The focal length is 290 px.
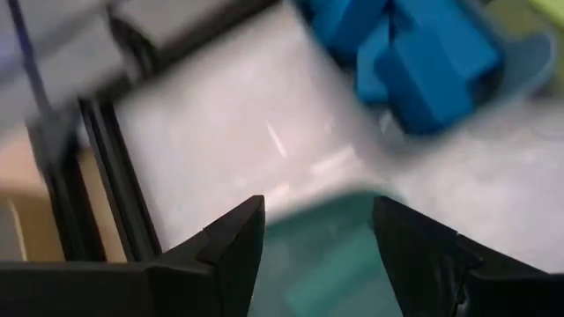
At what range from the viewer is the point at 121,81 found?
26.4cm

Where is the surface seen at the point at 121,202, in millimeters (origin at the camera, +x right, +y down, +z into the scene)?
(-140, 36, 243)

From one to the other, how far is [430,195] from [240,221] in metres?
0.17

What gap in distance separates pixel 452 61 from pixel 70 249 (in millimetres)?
329

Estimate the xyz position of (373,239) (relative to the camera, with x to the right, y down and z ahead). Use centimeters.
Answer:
(6.5, 5.7, 21.0)

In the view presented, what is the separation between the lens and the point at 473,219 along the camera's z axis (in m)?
0.20

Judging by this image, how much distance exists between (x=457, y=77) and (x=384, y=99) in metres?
0.05

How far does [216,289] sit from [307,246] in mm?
168

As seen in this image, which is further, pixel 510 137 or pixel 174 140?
pixel 174 140

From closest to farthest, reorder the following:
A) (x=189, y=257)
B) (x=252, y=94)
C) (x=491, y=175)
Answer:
(x=189, y=257), (x=491, y=175), (x=252, y=94)

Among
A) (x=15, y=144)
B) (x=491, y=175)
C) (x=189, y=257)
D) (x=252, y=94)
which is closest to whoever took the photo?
(x=189, y=257)

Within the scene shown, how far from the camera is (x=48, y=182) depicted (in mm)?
259

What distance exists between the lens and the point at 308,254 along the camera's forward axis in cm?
21.9

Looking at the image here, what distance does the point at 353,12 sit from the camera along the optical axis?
0.20 m

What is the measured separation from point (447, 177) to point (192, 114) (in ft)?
0.71

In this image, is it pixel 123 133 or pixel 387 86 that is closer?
pixel 387 86

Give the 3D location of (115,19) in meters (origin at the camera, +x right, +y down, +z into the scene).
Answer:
(-0.154, -0.129, 0.257)

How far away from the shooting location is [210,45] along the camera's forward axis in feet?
0.88

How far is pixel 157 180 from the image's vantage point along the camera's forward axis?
256mm

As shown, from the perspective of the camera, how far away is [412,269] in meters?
0.08

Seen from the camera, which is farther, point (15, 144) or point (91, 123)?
point (15, 144)

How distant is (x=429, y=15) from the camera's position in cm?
19.1
